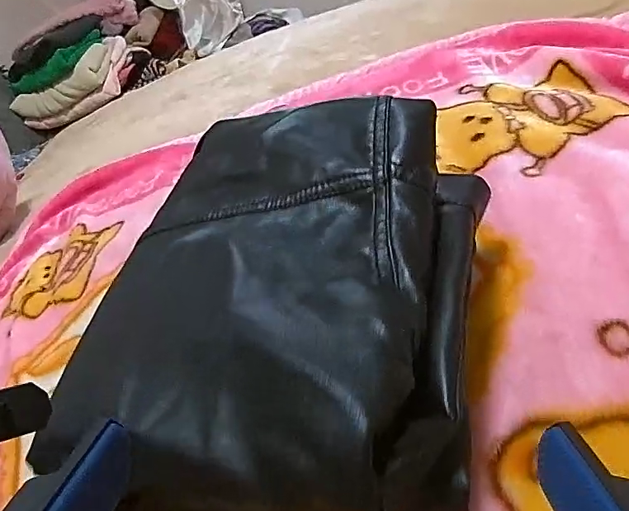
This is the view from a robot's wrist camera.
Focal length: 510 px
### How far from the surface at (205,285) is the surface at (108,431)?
~0.141 m

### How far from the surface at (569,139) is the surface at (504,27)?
~0.348 m

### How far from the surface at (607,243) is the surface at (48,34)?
~2.315 m

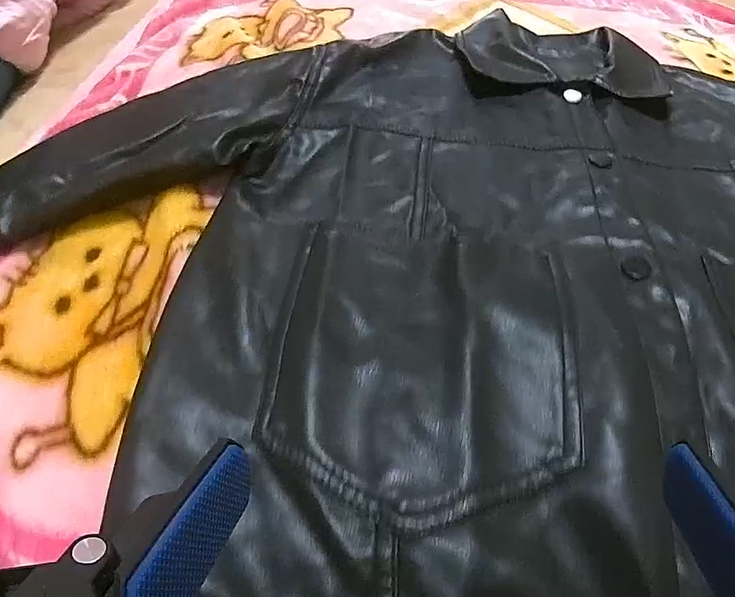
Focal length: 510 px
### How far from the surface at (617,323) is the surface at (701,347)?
~0.047 m

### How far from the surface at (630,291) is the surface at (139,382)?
~0.238 m

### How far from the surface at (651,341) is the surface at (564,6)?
~0.549 m

